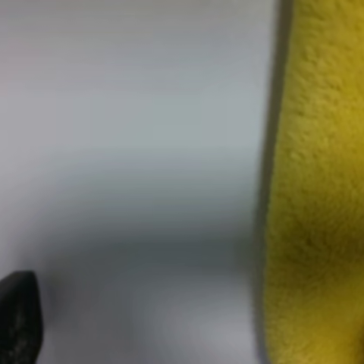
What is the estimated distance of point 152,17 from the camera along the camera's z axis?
98 millimetres

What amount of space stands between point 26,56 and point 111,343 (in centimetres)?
7.7

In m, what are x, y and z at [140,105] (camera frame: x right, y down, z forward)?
(-0.009, -0.017, 0.105)

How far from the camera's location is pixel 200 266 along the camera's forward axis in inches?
4.78

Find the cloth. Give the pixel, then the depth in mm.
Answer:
(353, 190), 106 mm

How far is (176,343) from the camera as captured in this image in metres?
0.128

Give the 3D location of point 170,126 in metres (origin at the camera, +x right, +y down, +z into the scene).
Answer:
(-0.003, -0.013, 0.107)

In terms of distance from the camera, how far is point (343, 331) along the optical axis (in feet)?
0.392

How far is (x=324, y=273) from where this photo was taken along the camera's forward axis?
0.372 ft

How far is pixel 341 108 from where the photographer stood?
0.101 metres

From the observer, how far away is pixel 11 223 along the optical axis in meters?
0.117

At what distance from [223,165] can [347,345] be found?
0.059 m

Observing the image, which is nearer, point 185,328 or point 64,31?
point 64,31

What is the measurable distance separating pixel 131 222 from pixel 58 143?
0.085 ft

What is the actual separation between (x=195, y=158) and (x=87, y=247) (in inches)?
1.44

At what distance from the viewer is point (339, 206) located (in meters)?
0.107

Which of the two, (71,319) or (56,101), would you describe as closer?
(56,101)
